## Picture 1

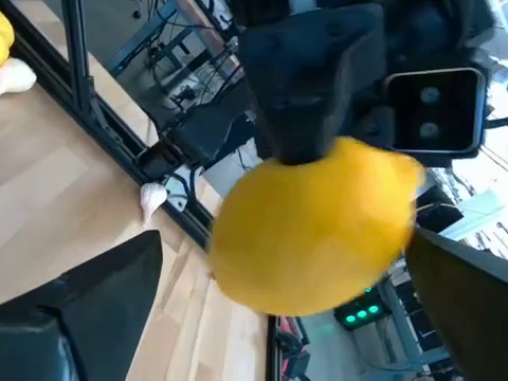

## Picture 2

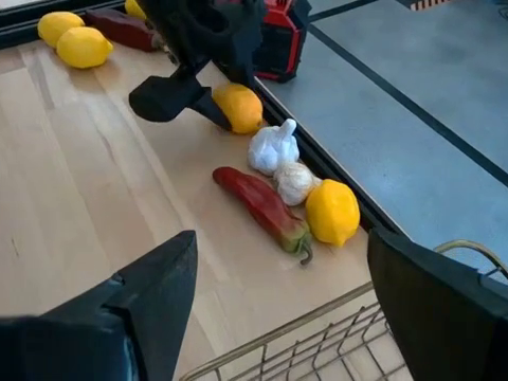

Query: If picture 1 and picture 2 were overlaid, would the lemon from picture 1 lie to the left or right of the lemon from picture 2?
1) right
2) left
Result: 1
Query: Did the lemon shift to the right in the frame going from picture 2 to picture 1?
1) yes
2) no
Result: 1
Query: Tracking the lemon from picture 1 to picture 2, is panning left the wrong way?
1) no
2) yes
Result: 1
